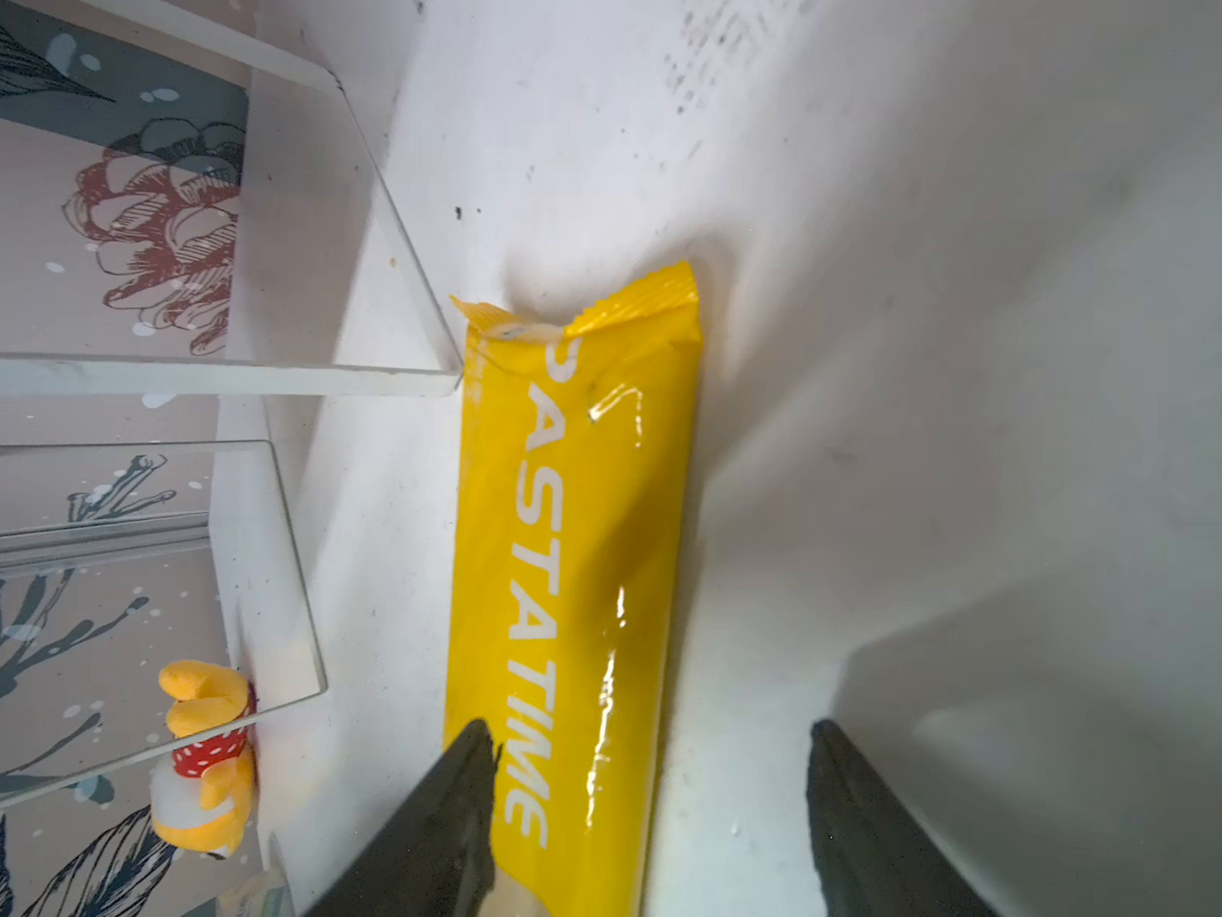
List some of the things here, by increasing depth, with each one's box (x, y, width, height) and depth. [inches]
- yellow pasta packet: [445, 263, 257, 654], 4.7 in
- yellow toy figurine: [150, 660, 105, 199], 20.8 in

